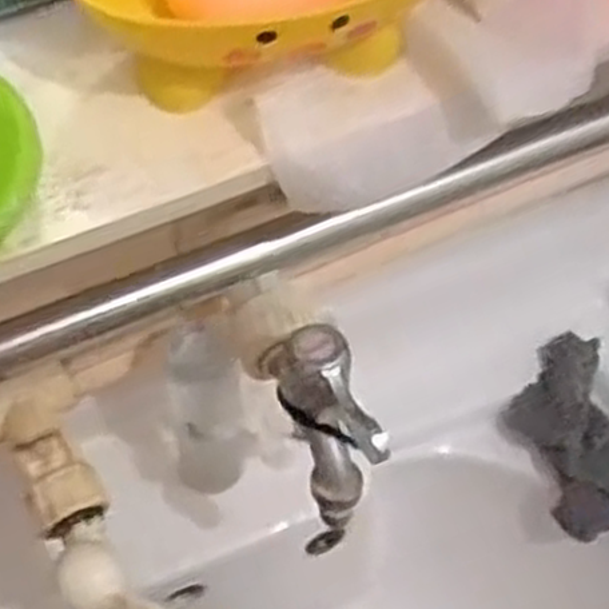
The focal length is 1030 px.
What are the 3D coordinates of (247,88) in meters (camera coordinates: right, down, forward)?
(-0.019, -0.069, 0.329)

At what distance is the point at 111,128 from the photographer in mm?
323

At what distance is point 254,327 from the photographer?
0.47 meters

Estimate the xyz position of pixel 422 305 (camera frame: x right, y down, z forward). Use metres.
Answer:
(0.080, 0.001, 0.731)

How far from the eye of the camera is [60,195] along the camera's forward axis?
30.8cm

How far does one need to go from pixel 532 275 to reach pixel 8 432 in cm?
37.2

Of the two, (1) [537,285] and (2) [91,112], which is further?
(1) [537,285]

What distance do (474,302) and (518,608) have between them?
0.662ft

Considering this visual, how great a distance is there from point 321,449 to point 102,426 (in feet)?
0.64

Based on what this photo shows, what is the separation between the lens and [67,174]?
1.028 feet

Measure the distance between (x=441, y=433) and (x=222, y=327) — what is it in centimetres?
25.7

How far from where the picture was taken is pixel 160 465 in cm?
61.1

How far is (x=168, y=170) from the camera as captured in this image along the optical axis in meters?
0.32

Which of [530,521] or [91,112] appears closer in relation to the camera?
[91,112]

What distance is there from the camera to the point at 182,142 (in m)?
0.32

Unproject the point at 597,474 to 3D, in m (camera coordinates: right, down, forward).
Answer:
(0.169, 0.100, 0.627)

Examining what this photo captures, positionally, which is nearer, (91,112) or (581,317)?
(91,112)

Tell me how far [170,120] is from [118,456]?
0.32 metres

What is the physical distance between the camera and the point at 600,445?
24.81 inches

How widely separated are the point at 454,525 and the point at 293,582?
4.47 inches

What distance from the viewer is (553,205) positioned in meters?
0.69
